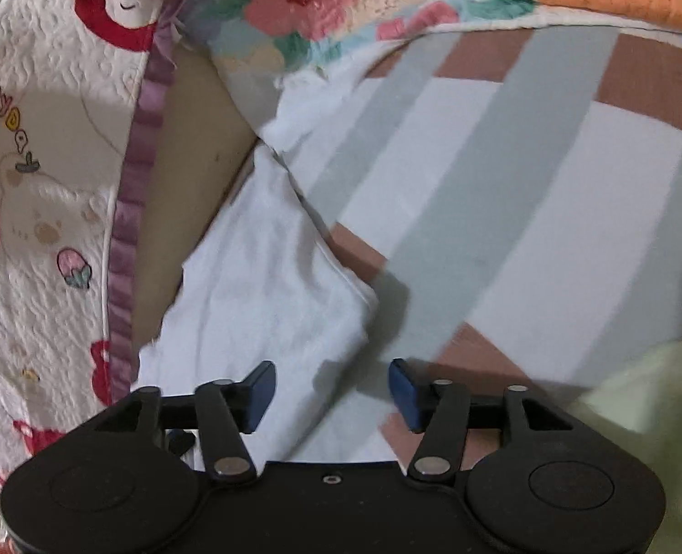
What's farther from the viewpoint: the point at (504, 94) or the point at (282, 17)?
=> the point at (282, 17)
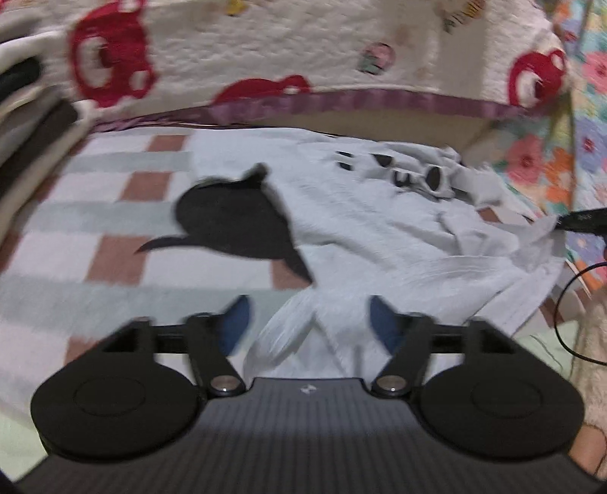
What's farther from the viewpoint: the point at (96, 355) or the point at (174, 119)?
=> the point at (174, 119)
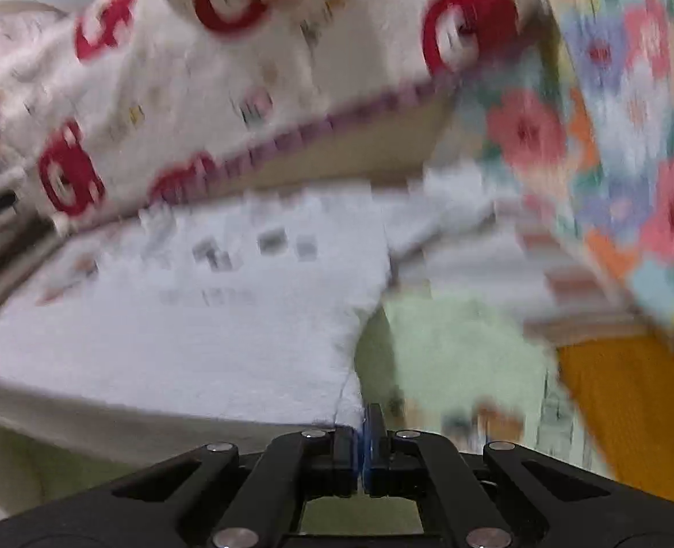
What's farther from the viewpoint: the point at (62, 111) or the point at (560, 352)?
=> the point at (62, 111)
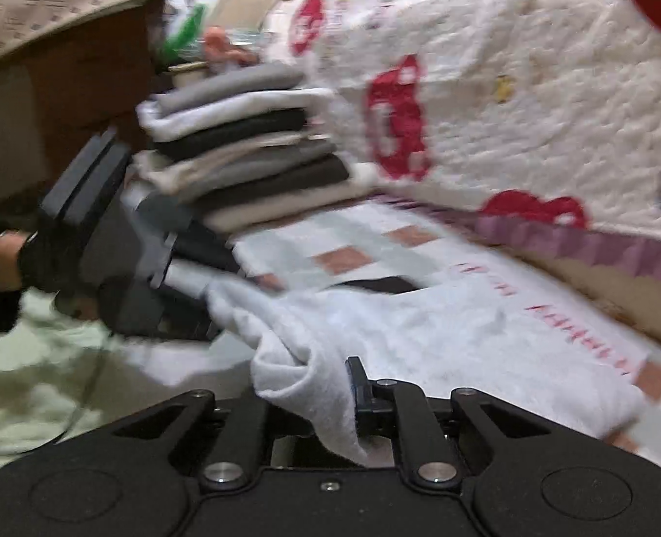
What's farther from the viewpoint: the point at (375, 133) or the point at (428, 342)?
=> the point at (375, 133)
